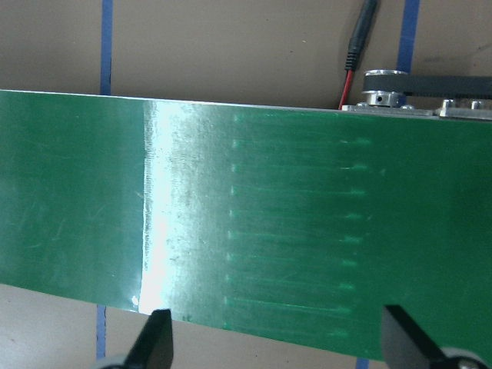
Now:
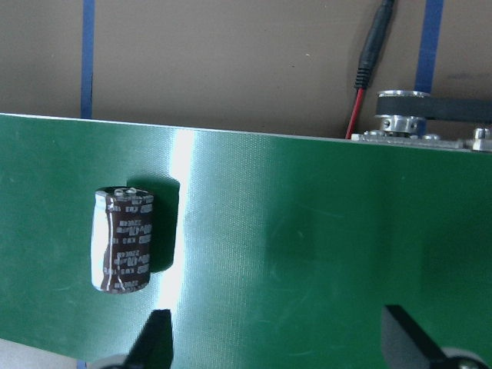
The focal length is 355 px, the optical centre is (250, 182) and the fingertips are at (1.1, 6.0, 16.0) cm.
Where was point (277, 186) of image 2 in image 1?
[273, 152]
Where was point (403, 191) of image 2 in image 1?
[383, 153]
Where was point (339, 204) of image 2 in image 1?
[329, 166]
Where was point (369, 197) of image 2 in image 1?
[355, 158]
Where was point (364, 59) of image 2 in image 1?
[352, 45]
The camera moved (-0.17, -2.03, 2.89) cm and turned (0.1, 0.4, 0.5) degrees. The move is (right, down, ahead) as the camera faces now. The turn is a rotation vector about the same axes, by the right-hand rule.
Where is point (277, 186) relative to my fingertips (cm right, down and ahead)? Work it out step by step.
In image 1: (273, 152)
Lens distortion: small
Corrected for the turn = (273, 152) rotated by (-0.1, -0.4, -0.5) degrees = (270, 152)
Disparity in y = 152 - 186 = -34 px
Pixels from centre = 152 - 182 = -30 px
Depth = (focal length · move down - pixels from centre · move ahead) / disparity = (355 · (-2.03) - (-30) · 2.89) / (-34) = (-720.65 - (-86.7)) / (-34) = -633.95 / (-34) = 18.6 cm
Right of the camera = (x - centre x) · depth / focal length = (277 - 250) · 18.6 / 355 = 1.4 cm
Down from the camera = (y - centre y) · depth / focal length = (186 - 182) · 18.6 / 355 = 0.2 cm
Offset = (right, down, depth) - fingertips = (1.4, 0.2, 18.6) - (1.1, 6.0, 16.0) = (0.3, -5.8, 2.6) cm
Between the fingers? no
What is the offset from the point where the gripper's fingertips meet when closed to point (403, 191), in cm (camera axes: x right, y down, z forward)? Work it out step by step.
In image 1: (383, 153)
Lens distortion: small
Corrected for the turn = (383, 153) rotated by (-0.1, -0.4, -0.5) degrees = (380, 153)
Disparity in y = 153 - 191 = -38 px
Pixels from centre = 153 - 182 = -29 px
Depth = (focal length · move down - pixels from centre · move ahead) / disparity = (355 · (-2.03) - (-29) · 2.89) / (-38) = (-720.65 - (-83.81)) / (-38) = -636.84 / (-38) = 16.8 cm
Right of the camera = (x - centre x) · depth / focal length = (403 - 250) · 16.8 / 355 = 7.2 cm
Down from the camera = (y - centre y) · depth / focal length = (191 - 182) · 16.8 / 355 = 0.4 cm
Offset = (right, down, depth) - fingertips = (7.2, 0.4, 16.8) - (1.1, 6.0, 16.0) = (6.1, -5.6, 0.8) cm
Between the fingers? no
